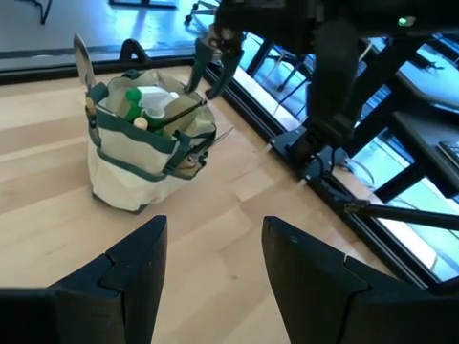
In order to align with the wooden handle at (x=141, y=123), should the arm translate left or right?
Left.
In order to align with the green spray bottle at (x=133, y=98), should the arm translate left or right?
Left.
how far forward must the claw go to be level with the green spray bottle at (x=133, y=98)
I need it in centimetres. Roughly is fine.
Estimated 29 centimetres.
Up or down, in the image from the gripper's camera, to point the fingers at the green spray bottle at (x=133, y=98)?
Up, in the image.
